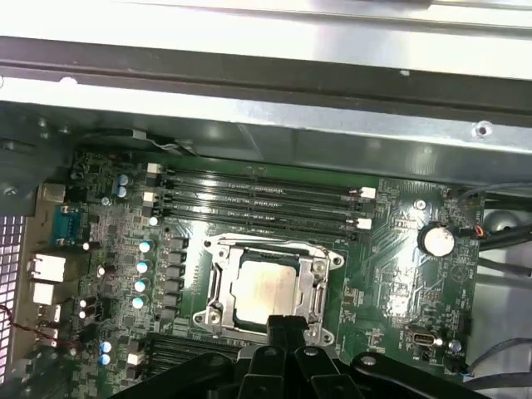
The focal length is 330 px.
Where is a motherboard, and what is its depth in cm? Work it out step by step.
Position in the image: (204, 247)
Edge pixels: (81, 275), (474, 281)
Size in pixels = √((474 − 81)² + (281 − 275)²) = 393 px
Actual size ≈ 28.9 cm
Depth = focal length × actual size / size in pixels = 330 × 28.9 / 393 = 24.3 cm
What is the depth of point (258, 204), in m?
0.241
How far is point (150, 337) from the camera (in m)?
0.246
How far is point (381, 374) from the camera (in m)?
0.102
